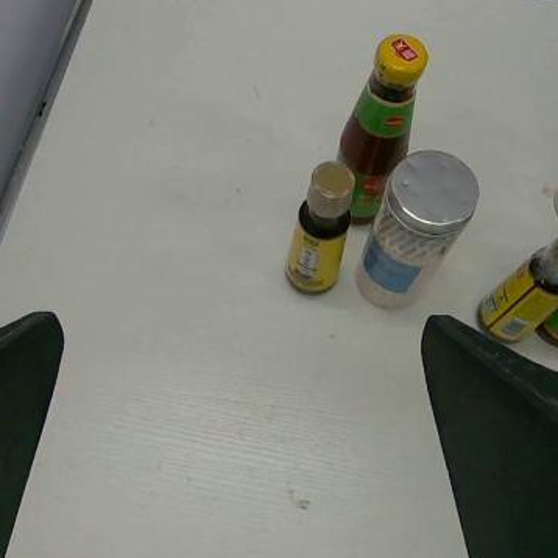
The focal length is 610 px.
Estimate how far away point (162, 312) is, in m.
0.50
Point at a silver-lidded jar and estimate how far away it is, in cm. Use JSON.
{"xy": [432, 189], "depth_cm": 38.1}
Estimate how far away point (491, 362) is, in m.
0.11
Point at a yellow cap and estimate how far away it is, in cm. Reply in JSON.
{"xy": [401, 56], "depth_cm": 37.3}
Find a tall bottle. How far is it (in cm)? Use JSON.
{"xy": [376, 131], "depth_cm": 42.2}
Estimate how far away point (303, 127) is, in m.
0.58
